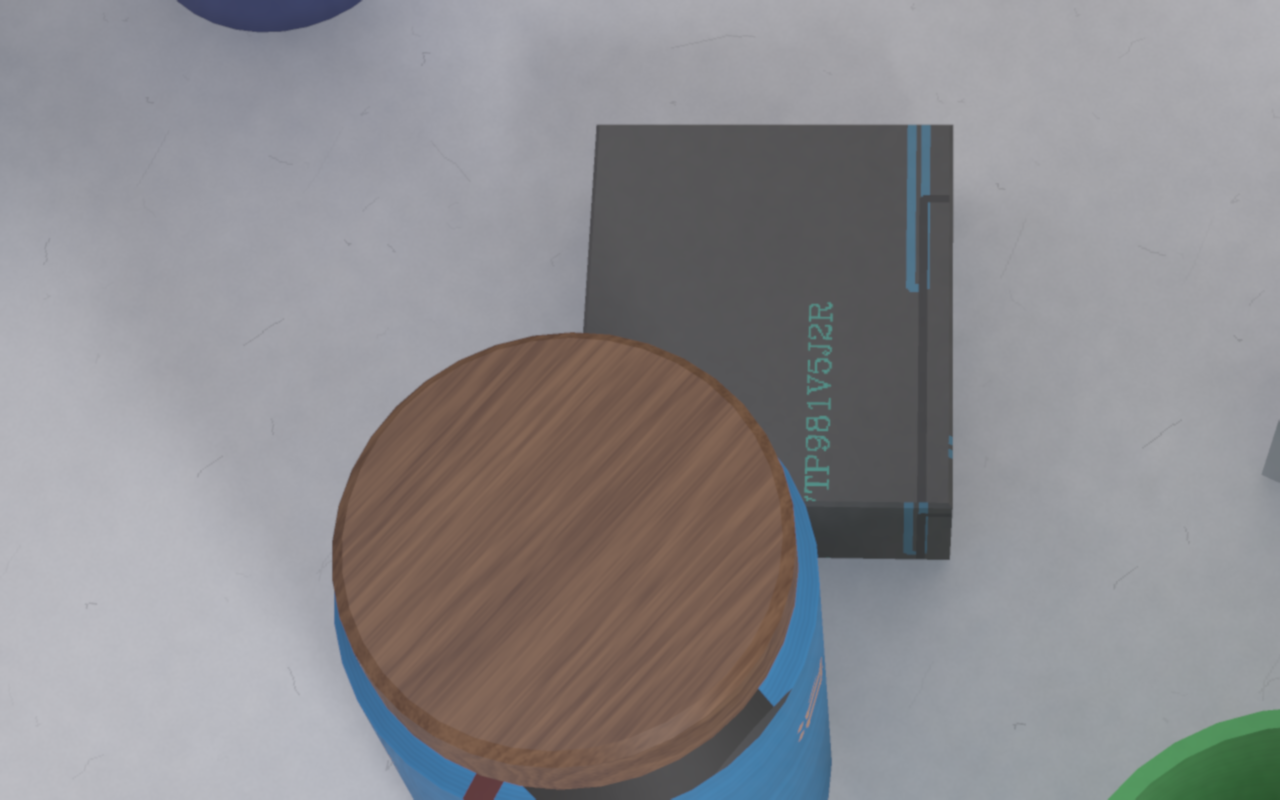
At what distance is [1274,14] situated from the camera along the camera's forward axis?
577 millimetres

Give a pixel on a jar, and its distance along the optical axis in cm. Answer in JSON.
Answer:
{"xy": [582, 585], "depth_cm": 40.6}

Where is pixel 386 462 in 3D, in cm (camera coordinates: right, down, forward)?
(-3.9, 1.0, 41.7)

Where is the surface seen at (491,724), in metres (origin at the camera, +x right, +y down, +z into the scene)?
(-0.022, 0.048, 0.398)

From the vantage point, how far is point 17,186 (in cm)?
58.6

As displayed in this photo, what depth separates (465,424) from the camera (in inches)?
16.48

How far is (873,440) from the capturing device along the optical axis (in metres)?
0.513

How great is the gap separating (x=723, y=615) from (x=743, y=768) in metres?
0.032

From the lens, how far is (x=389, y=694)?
1.321 feet

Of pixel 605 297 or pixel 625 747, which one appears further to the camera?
pixel 605 297

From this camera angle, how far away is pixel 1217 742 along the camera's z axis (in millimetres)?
422

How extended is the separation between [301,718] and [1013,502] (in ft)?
0.482

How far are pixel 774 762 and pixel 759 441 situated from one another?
56 millimetres

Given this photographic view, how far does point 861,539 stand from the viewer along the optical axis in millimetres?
523

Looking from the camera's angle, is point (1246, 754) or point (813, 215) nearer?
point (1246, 754)

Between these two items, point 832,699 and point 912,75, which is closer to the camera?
point 832,699

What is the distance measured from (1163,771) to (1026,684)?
0.326 ft

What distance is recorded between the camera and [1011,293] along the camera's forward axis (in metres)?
0.555
